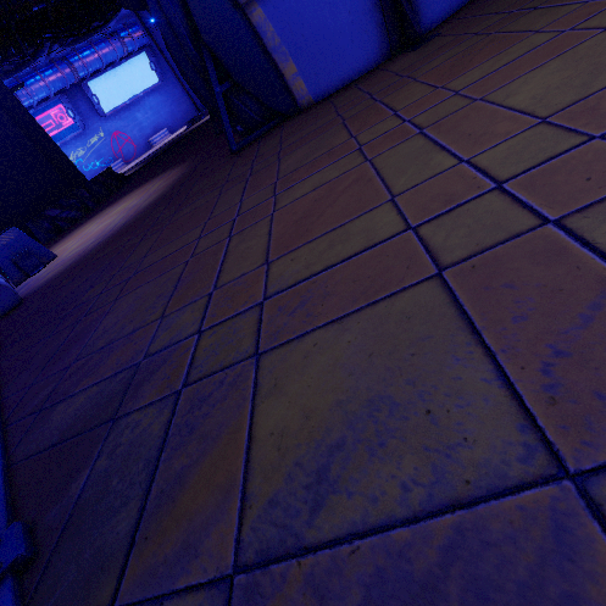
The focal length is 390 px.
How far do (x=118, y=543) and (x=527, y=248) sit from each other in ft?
5.92

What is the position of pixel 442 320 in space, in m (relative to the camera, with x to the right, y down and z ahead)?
(0.49, 0.06, 1.39)

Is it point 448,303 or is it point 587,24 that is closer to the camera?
point 448,303

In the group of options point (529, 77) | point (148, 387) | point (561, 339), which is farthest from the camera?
point (529, 77)

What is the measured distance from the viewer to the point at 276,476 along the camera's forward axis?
1.26 meters

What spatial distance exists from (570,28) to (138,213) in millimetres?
6927

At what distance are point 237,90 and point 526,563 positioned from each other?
7462mm

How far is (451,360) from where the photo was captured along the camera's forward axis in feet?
4.09

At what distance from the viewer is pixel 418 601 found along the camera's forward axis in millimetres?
845

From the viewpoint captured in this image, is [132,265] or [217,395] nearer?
[217,395]

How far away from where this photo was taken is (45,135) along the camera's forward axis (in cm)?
1604

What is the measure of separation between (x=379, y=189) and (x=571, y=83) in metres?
1.24

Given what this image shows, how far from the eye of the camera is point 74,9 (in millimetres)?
19814

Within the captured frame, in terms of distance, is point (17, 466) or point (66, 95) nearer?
point (17, 466)

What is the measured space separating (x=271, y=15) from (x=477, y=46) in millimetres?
3216

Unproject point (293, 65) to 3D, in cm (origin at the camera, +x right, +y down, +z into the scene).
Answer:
(-16, -379, 606)

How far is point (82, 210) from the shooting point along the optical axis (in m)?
14.6

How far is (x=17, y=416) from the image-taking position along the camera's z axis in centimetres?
278

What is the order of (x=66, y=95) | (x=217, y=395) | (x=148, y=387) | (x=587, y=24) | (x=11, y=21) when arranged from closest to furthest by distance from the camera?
(x=217, y=395) < (x=148, y=387) < (x=587, y=24) < (x=11, y=21) < (x=66, y=95)

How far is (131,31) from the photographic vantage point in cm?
3247

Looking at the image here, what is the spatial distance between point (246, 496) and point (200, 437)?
0.41 metres

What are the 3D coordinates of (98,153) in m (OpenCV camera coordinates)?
(-18.89, -13.85, 35.27)

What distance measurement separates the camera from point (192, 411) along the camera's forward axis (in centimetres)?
176
